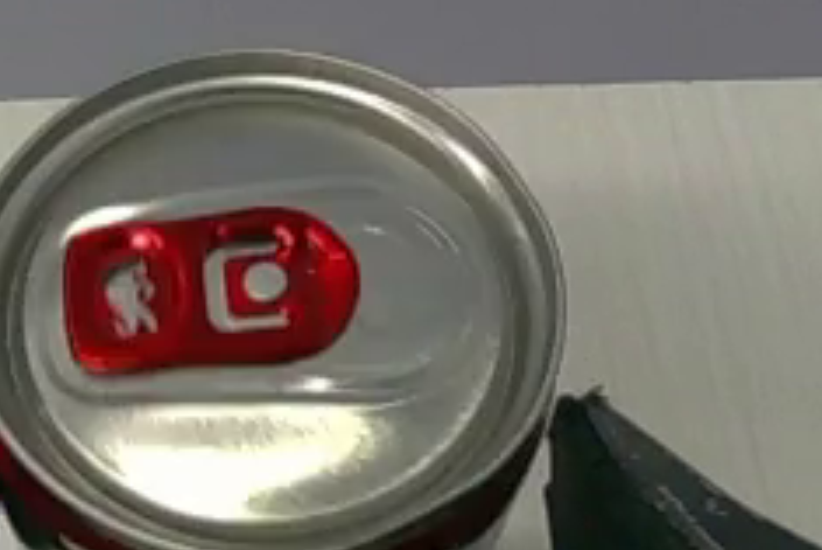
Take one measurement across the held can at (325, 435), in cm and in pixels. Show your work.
Actual size ≈ 4.9 cm
Opposite edges: (19, 534), (555, 362)
Size in pixels = √((555 - 19)² + (534 - 362)²) = 563 px
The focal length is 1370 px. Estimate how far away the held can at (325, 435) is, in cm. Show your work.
Depth = focal length · actual size / size in pixels = 1370 · 4.9 / 563 = 11.9 cm
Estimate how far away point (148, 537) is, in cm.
10.8
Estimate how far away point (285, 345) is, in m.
0.117
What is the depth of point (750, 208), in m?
0.287
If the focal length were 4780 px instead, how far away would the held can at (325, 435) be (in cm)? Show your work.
Depth = focal length · actual size / size in pixels = 4780 · 4.9 / 563 = 41.6 cm
